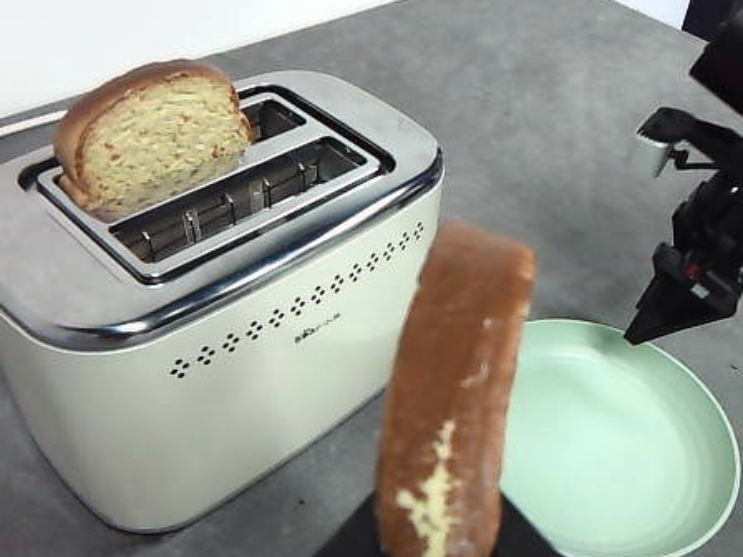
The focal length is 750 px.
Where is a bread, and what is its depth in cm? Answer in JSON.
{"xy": [146, 136], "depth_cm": 39.2}
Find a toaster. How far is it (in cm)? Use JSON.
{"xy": [179, 343], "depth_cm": 34.2}
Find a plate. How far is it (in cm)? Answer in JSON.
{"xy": [621, 468], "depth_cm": 51.8}
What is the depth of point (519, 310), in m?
0.089
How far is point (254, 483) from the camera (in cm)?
47.2
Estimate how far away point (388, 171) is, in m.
0.430
